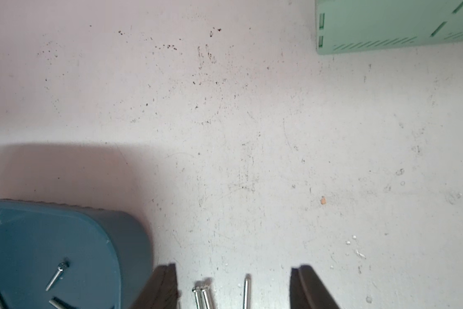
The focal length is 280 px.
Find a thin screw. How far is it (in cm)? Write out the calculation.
Position in the image: (64, 264)
Opposite edges: (46, 286), (66, 261)
Apparent size = √((66 − 46)² + (286 − 261)²) = 32 px
Actual size ≈ 3.5 cm
Distance = focal length × actual size ÷ apparent size = 280 × 3.5 ÷ 32 = 30.6 cm
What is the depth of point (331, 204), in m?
0.24
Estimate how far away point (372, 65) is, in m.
0.24
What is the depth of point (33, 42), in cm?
34.2
